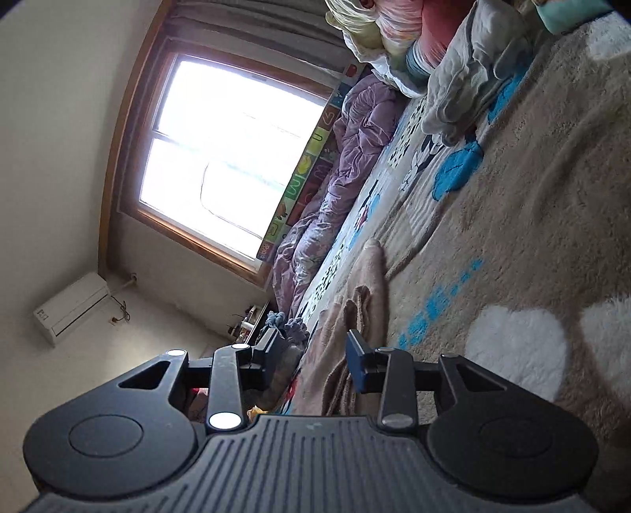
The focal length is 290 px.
Operator: Say the depth of the surface at (x=260, y=354). [metres] Roughly is fine.
Robot: 0.1 m
Operator: Of the two, the surface at (x=243, y=208) and the surface at (x=267, y=101), which is closest to the camera?
Robot: the surface at (x=267, y=101)
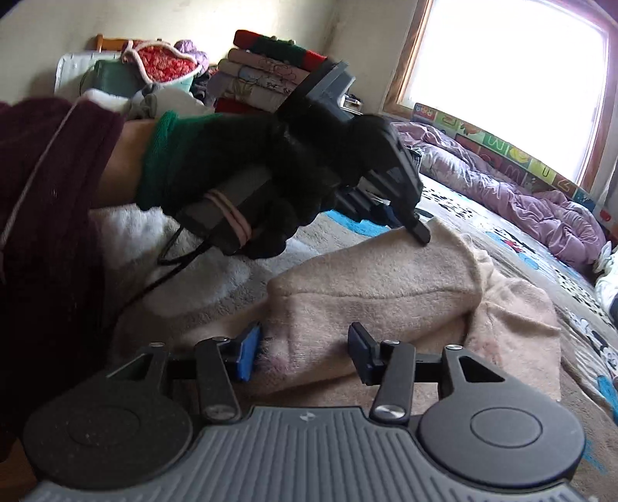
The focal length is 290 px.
Operator: Say the depth of the surface at (x=540, y=369). [metres] Roughly is fine.
Robot: 0.2 m
Operator: Of the two, the surface at (x=317, y=327) and the surface at (x=424, y=166), which is closest to the camera?
Robot: the surface at (x=317, y=327)
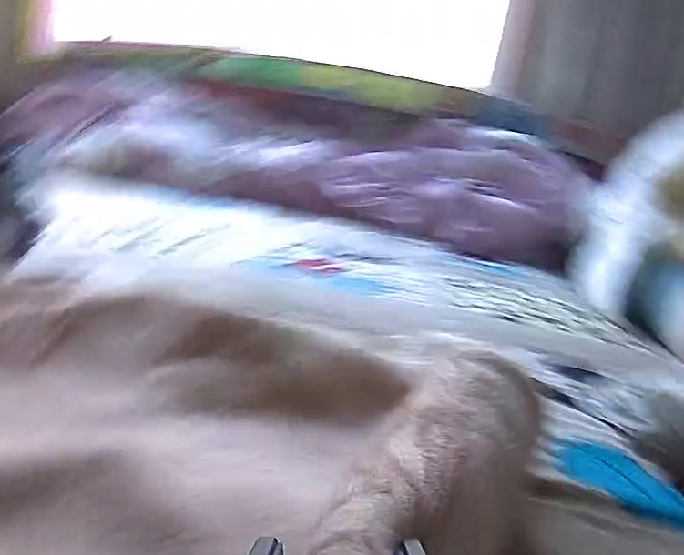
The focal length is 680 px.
Operator: Say the depth of the surface at (x=42, y=378). [metres] Roughly is fine.
Robot: 0.3 m
Operator: Of the two, the surface at (x=14, y=158) and the surface at (x=605, y=84), which is closest to the camera?
Robot: the surface at (x=14, y=158)
